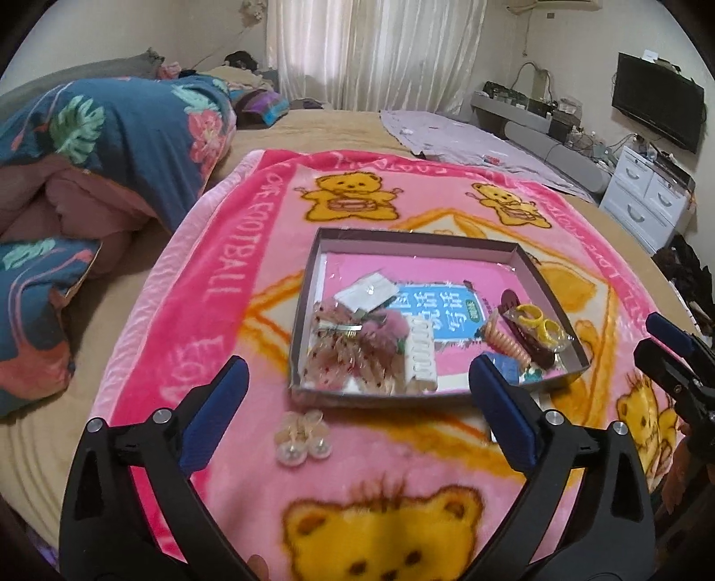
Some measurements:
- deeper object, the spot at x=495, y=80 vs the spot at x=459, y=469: the spot at x=495, y=80
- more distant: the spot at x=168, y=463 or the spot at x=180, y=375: the spot at x=180, y=375
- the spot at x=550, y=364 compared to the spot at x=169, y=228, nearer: the spot at x=550, y=364
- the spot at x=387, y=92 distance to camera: 216.1 cm
